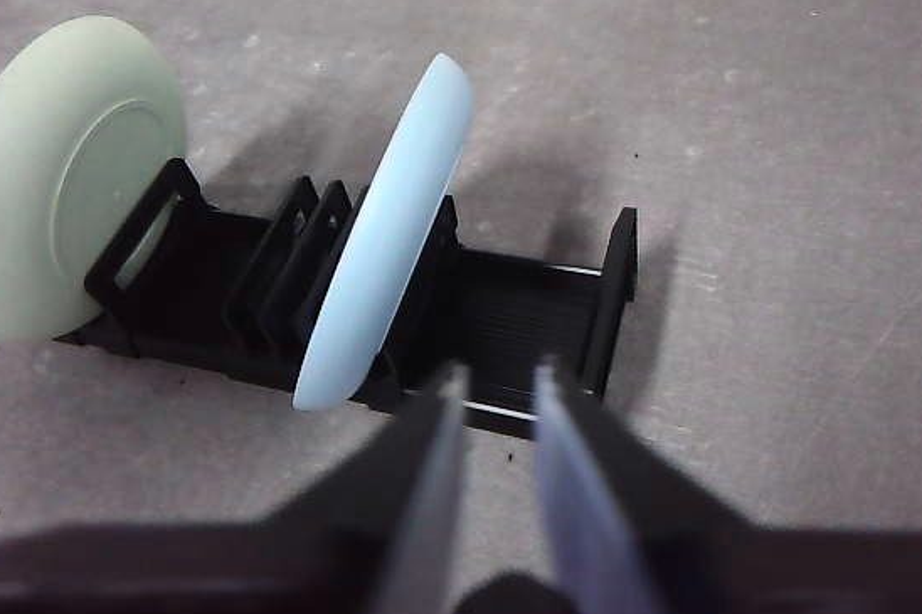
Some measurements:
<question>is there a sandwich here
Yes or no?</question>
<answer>no</answer>
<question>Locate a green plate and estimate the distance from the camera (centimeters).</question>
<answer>[59, 179], 39 cm</answer>
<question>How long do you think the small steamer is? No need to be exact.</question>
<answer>I can't tell, because I don't see any small steamer.</answer>
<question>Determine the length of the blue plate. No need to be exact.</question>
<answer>17 cm</answer>
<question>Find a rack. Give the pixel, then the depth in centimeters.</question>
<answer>[525, 312], 47 cm</answer>
